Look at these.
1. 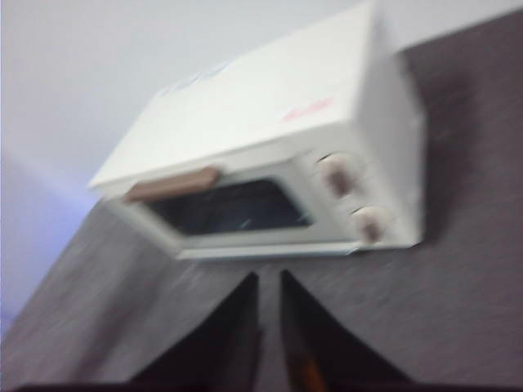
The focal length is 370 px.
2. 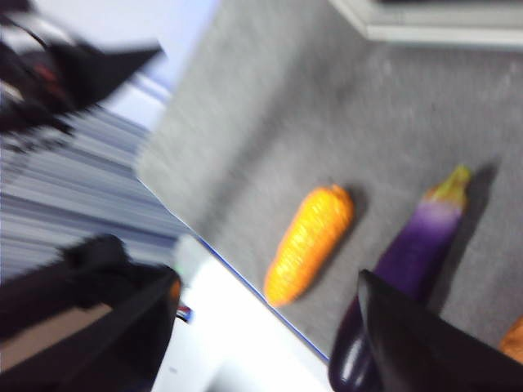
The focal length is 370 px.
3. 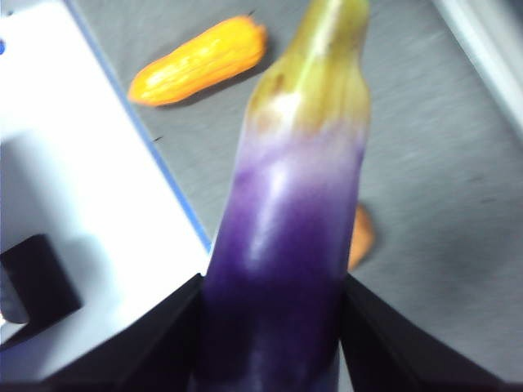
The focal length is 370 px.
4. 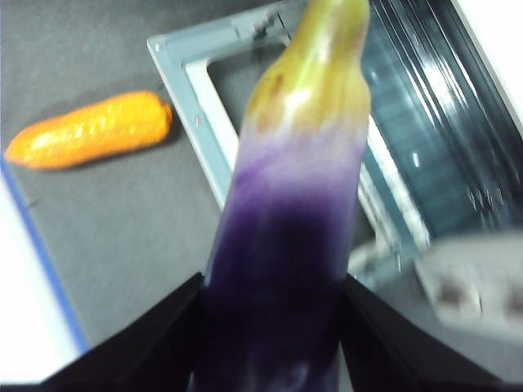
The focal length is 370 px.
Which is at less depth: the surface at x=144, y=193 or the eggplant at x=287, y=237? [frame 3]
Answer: The closer one is the eggplant at x=287, y=237.
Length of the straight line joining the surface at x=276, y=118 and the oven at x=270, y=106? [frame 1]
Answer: ~3 centimetres
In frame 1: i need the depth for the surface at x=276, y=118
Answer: Roughly 33 centimetres.
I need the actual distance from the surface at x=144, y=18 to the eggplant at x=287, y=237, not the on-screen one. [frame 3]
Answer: 37 centimetres or so.
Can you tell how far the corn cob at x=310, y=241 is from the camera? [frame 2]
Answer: I'd estimate 35 centimetres.
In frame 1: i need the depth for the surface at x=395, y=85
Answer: About 39 centimetres.
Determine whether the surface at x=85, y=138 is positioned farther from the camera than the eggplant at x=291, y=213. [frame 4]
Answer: yes
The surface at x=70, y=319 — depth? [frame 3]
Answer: It's roughly 36 centimetres from the lens.
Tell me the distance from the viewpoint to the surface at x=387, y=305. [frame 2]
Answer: It's about 10 centimetres away.
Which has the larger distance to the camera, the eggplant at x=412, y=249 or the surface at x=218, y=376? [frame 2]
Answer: The surface at x=218, y=376 is farther.
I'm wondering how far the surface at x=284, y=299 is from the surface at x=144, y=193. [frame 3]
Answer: About 31 centimetres.
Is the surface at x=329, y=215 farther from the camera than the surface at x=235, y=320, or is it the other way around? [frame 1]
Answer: My answer is the surface at x=329, y=215.
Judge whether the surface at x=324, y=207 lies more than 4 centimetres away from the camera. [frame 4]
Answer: yes
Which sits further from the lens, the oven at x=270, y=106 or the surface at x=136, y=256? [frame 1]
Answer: That's the surface at x=136, y=256.
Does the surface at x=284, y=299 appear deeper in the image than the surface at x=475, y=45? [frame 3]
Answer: no
